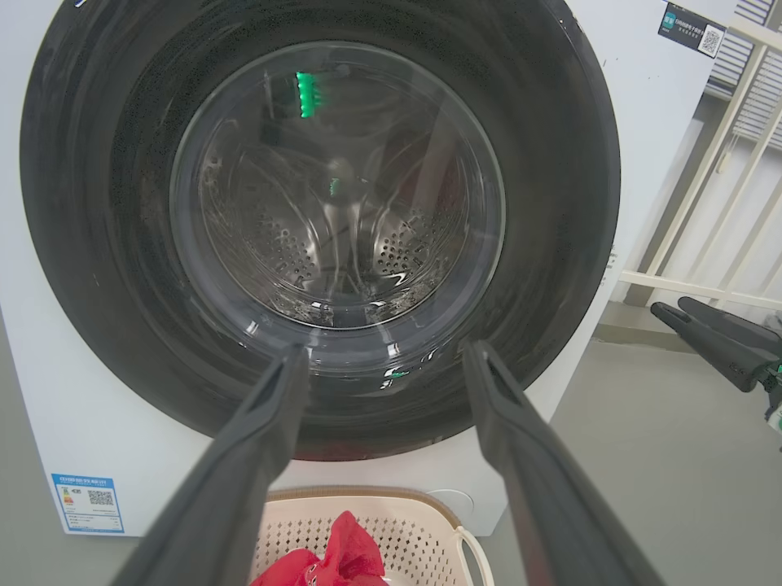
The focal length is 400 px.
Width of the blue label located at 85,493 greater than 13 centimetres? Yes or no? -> No
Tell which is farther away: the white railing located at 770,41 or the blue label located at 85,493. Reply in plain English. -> Probably the white railing.
